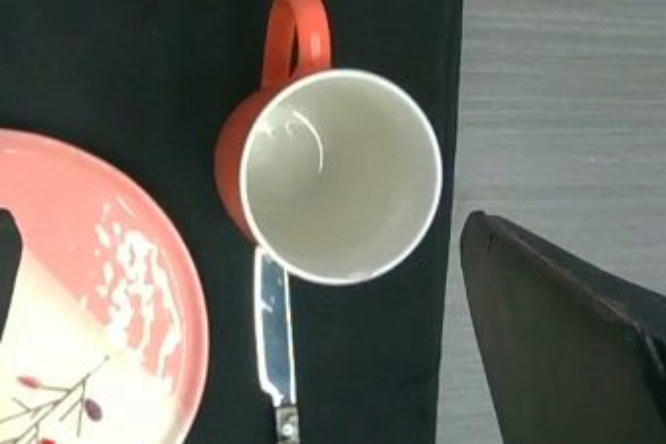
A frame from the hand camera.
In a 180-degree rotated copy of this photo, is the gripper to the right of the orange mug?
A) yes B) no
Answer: A
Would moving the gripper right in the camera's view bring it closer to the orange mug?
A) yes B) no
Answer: A
